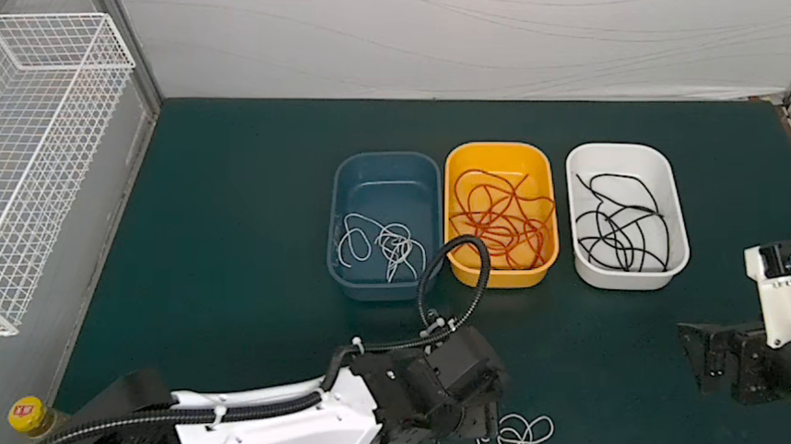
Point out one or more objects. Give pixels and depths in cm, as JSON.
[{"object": "white plastic bin", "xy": [630, 230], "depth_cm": 104.8}, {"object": "blue plastic bin", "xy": [387, 209], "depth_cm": 108.2}]
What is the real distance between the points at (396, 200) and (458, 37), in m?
0.30
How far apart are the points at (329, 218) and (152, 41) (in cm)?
46.6
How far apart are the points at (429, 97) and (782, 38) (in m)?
0.63
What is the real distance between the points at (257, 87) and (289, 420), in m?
0.84
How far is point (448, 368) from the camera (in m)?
0.65
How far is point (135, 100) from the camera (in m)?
1.22
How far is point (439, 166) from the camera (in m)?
1.06
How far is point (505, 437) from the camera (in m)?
0.85
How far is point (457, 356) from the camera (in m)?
0.66
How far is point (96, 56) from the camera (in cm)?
73.8
